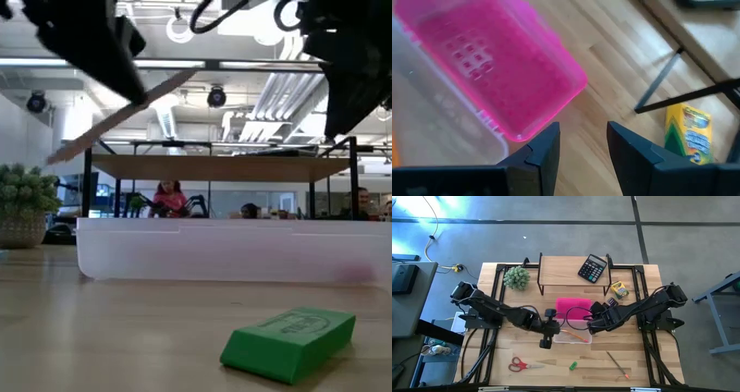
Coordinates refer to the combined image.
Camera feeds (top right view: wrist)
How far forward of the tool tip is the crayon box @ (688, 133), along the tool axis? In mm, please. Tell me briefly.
Along the tool axis, the crayon box @ (688, 133) sits beyond the tool tip by 153mm.
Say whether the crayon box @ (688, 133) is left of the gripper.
no
